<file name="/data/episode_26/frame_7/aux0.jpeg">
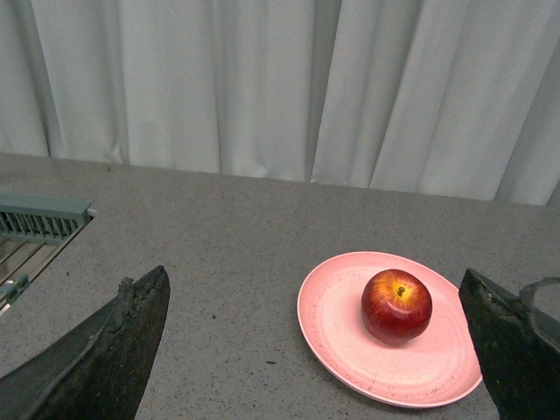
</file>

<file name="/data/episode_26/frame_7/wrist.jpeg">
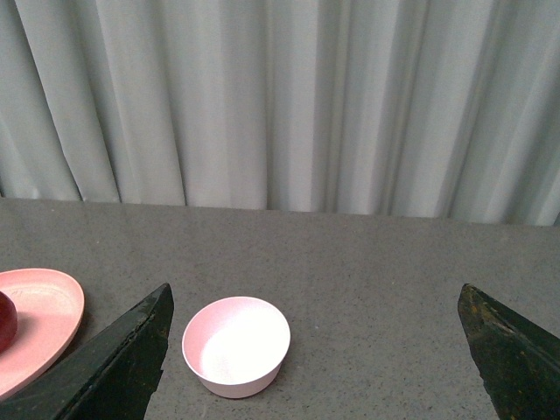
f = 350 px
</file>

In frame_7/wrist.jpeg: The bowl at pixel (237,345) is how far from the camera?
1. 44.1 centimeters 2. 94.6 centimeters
1.
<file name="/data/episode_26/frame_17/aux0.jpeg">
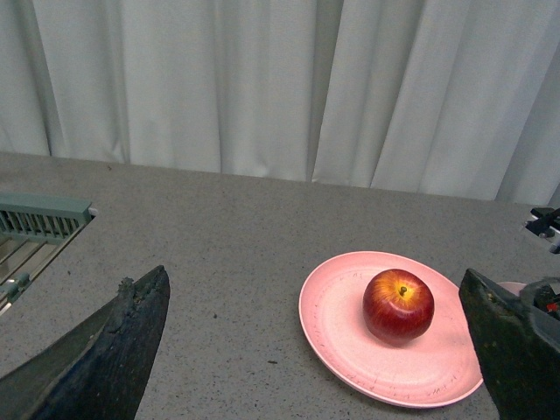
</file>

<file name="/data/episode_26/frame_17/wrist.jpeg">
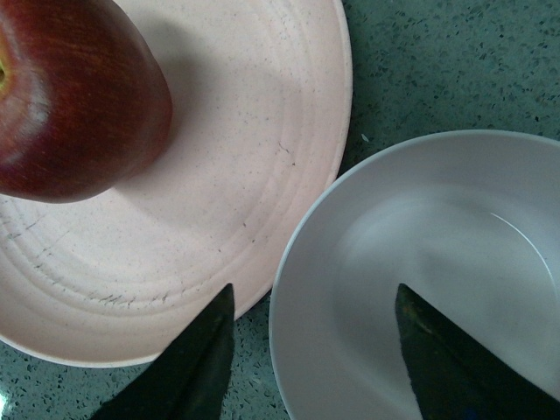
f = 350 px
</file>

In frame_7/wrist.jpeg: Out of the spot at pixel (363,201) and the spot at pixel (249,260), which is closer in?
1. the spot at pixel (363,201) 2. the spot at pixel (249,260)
2.
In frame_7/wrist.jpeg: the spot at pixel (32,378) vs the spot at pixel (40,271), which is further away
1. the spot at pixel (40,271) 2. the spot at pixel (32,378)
1.
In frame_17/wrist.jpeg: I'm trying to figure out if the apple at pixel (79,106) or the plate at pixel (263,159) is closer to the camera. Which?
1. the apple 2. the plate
1.
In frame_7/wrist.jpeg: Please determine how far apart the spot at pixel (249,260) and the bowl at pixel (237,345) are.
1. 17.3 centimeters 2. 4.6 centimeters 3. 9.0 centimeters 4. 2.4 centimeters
1.
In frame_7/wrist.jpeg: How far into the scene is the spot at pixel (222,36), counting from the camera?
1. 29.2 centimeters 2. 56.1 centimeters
2.
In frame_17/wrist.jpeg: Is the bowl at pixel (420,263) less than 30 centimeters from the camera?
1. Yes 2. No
1.
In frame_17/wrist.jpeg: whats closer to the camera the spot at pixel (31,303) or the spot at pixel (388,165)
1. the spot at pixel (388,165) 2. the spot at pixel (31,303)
1.
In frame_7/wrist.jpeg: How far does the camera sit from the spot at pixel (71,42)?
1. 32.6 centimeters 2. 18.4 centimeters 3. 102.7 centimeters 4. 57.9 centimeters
4.
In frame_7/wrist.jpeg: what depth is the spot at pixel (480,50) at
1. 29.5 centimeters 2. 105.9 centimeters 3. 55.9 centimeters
3.
